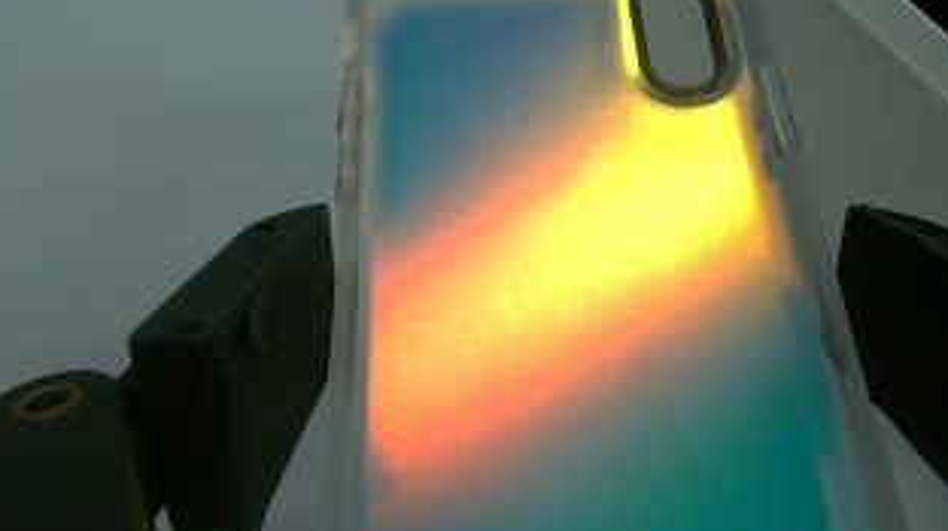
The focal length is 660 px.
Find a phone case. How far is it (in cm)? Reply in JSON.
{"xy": [594, 447], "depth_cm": 7.5}
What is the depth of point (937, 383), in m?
0.08
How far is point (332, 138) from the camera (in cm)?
22.6
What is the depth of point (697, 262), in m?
0.09
